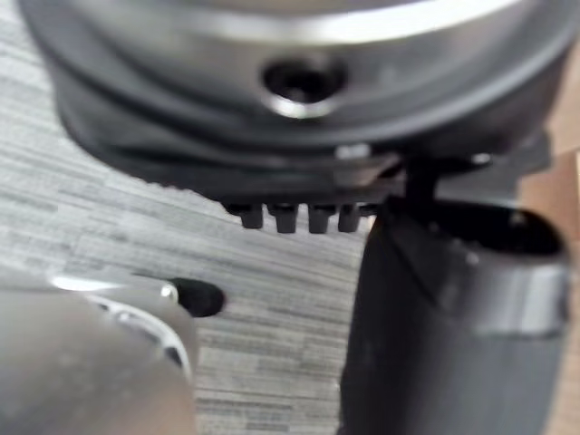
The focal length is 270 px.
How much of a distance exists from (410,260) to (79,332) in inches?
6.29

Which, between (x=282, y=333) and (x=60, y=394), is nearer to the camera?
(x=60, y=394)

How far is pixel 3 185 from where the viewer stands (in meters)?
0.446

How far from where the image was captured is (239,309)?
559mm

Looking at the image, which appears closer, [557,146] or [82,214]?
[557,146]

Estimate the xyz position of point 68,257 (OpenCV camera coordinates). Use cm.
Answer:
(-40.4, 3.7, 46.7)

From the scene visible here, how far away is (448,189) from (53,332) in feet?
0.553

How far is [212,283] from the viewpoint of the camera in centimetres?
54.6

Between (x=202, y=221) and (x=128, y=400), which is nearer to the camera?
(x=128, y=400)

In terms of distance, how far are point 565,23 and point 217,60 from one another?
1.95 inches

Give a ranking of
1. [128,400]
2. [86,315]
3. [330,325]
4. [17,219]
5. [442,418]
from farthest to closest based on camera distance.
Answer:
[330,325]
[17,219]
[86,315]
[128,400]
[442,418]

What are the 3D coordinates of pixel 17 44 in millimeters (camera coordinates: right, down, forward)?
(-532, -359, 480)

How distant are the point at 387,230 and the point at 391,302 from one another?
0.049 feet

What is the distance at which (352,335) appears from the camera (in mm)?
69

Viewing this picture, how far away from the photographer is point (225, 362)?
1.756ft

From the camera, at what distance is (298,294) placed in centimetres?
60.9

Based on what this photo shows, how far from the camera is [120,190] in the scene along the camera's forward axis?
0.511 meters

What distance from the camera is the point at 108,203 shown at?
500 mm

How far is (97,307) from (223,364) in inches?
16.87

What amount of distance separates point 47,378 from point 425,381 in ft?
0.443

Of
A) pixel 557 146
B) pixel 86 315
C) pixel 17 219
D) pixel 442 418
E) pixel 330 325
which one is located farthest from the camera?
pixel 330 325

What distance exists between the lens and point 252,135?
0.046 metres

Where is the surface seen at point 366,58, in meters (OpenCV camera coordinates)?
(0.009, -0.025, 0.038)
